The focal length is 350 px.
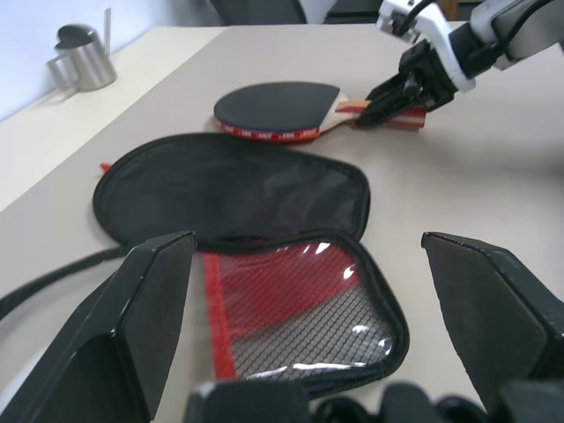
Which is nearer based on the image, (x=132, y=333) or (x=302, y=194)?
(x=132, y=333)

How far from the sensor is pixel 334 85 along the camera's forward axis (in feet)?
1.550

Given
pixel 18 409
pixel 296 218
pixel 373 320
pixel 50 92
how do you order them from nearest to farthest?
1. pixel 18 409
2. pixel 373 320
3. pixel 296 218
4. pixel 50 92

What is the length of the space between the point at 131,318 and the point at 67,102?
719 mm

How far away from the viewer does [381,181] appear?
333mm

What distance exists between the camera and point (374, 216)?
301 millimetres

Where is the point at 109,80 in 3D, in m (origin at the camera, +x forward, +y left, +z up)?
(0.706, 0.346, 0.261)

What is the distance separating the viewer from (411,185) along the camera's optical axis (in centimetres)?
32.2

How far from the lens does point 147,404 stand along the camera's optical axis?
2.64 inches

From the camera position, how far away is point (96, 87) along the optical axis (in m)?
0.695

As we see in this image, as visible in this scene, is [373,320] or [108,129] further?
[108,129]

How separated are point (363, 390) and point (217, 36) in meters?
0.786

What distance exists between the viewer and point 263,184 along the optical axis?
0.345 meters

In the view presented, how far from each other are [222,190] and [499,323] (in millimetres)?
300

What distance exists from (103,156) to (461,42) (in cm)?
43.4

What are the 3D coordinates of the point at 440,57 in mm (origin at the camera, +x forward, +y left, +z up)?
(323, -150, 142)

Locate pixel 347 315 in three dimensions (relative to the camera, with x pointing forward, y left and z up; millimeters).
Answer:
(225, -44, -69)

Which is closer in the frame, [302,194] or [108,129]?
[302,194]

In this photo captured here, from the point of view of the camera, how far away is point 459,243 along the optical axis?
0.283ft

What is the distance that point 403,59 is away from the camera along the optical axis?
1.184ft

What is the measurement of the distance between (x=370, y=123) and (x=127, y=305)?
1.248ft

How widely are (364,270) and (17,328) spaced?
0.876ft

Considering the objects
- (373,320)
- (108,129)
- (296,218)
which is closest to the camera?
(373,320)
